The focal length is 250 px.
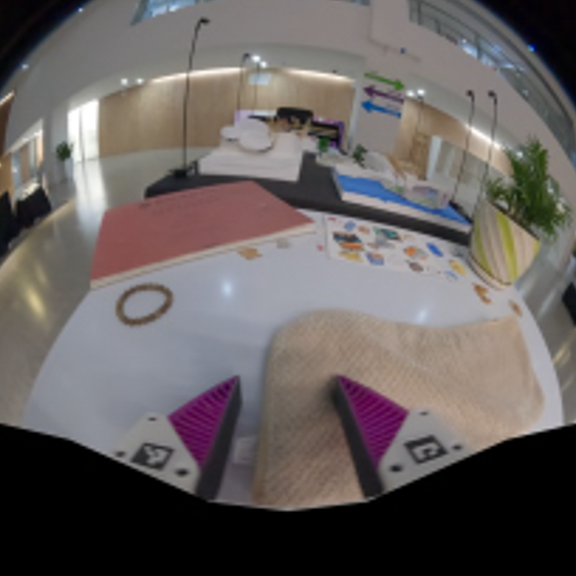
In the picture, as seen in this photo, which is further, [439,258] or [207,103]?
[207,103]

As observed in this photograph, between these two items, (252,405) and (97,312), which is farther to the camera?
(97,312)

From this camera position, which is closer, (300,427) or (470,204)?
(300,427)

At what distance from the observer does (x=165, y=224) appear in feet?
1.248

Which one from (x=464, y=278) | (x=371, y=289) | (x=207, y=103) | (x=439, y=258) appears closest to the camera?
(x=371, y=289)

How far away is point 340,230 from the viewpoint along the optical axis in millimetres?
444

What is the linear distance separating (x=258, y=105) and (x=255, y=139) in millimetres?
4891

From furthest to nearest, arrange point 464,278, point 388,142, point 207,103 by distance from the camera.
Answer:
1. point 207,103
2. point 388,142
3. point 464,278

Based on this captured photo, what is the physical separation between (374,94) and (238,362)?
358.8 cm

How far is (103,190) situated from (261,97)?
12.076ft

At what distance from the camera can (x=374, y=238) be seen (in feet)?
1.443

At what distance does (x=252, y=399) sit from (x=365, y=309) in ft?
0.574

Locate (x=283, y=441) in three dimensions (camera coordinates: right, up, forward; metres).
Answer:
(-0.003, -0.108, 0.149)

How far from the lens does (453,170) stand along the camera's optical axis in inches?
172.00

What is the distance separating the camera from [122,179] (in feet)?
10.448

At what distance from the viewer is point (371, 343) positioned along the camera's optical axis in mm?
220

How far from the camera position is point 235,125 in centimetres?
73.8

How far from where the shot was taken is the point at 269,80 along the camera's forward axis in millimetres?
3801

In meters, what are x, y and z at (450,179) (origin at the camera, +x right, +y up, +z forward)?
(3.878, 2.594, 4.514)

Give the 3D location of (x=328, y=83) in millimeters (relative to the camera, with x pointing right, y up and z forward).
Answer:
(855, 4285, 3756)

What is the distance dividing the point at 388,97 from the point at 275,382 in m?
3.632

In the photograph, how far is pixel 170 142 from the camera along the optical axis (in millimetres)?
4647

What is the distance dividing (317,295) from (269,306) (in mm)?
63
